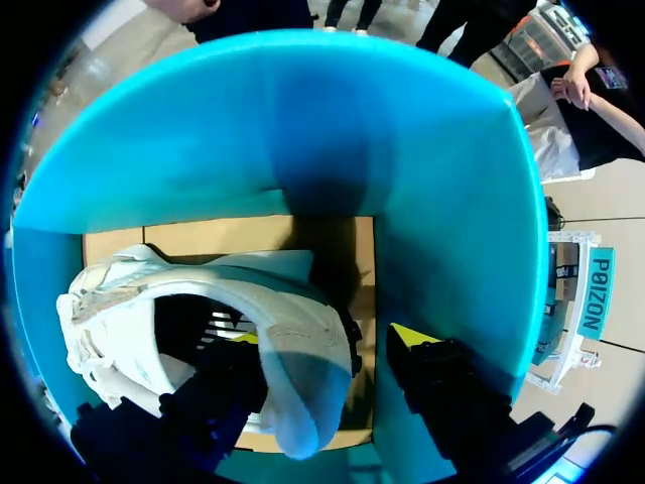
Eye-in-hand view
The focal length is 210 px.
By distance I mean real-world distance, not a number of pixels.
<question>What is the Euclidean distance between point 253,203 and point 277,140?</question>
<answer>6.6 cm.</answer>
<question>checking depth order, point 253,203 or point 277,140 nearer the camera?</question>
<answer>Point 277,140.</answer>
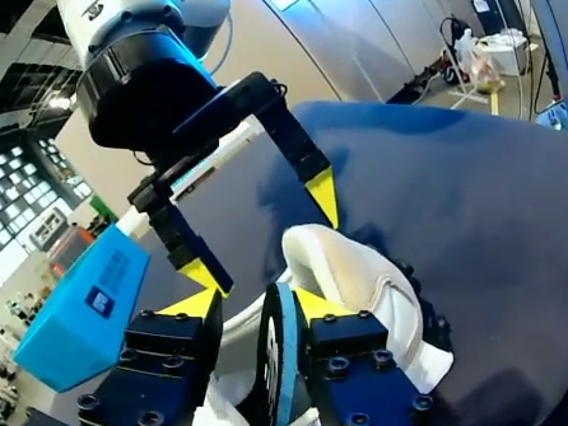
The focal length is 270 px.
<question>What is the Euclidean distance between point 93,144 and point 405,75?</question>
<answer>292.5 cm.</answer>
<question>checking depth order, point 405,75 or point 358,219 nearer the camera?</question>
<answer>Point 358,219.</answer>
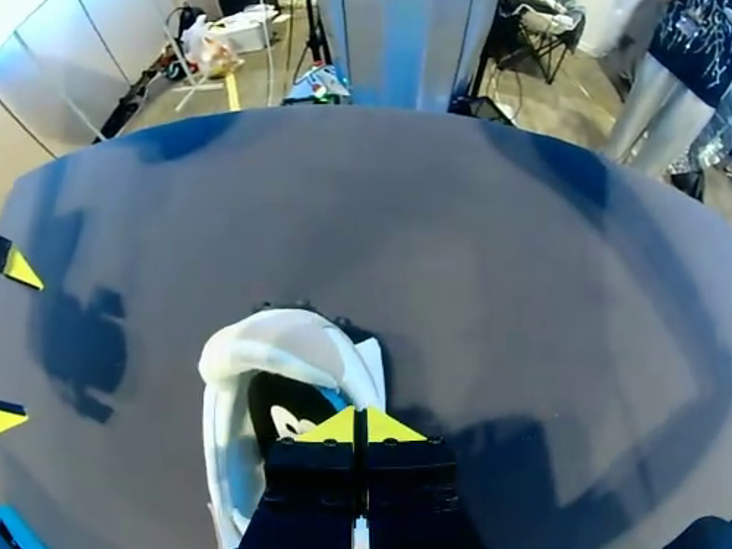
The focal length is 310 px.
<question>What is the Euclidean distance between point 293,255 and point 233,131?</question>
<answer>17.3 cm.</answer>
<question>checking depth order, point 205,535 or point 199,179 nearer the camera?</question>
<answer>Point 205,535.</answer>
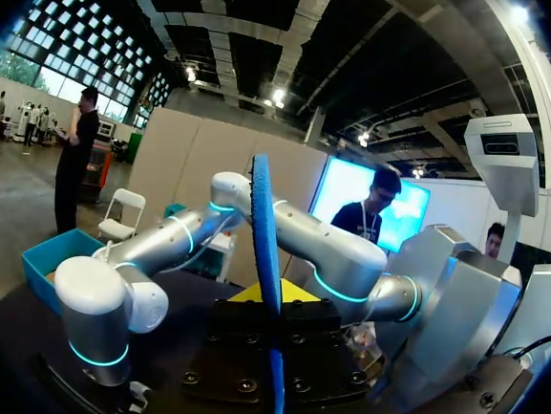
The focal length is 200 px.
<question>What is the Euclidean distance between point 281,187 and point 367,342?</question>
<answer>197.8 cm.</answer>
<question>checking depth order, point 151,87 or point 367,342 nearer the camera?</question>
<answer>Point 367,342.</answer>
